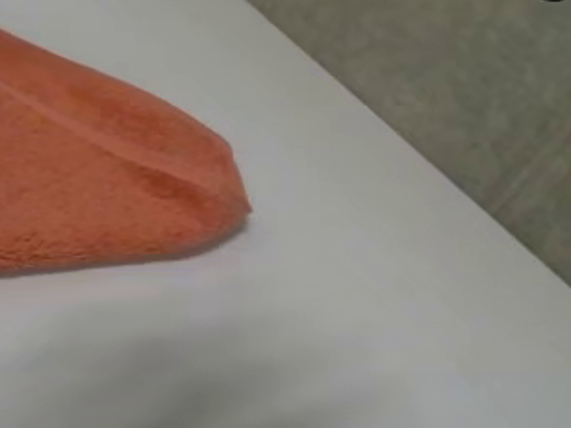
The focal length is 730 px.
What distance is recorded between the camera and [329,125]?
618 millimetres

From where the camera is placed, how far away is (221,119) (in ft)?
1.649

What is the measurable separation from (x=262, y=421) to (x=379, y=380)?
0.085m

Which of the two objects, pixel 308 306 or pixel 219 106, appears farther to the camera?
pixel 219 106

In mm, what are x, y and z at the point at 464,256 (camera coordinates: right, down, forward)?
(128, 31, 543)

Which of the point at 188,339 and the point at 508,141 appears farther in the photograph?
the point at 508,141

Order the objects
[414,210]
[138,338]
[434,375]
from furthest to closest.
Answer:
[414,210]
[434,375]
[138,338]

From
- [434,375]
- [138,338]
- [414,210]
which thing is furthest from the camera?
[414,210]

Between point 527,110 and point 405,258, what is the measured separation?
0.241 meters

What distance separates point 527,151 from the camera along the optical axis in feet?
2.138

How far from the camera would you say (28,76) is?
1.238 ft

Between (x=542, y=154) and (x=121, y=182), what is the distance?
0.424 metres

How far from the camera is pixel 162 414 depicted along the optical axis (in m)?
0.258

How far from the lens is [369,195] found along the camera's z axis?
535mm

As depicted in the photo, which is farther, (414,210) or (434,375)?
(414,210)

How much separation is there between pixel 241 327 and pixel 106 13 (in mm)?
340

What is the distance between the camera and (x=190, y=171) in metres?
0.374

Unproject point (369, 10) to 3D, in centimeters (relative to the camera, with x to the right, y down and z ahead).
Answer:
(8.1, -19.9, 72.6)

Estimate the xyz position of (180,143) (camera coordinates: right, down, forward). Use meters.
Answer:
(-0.058, -0.039, 0.399)

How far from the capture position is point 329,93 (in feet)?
2.275

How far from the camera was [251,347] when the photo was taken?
0.316 m

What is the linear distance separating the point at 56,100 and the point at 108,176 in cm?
6.6

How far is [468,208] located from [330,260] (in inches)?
10.31
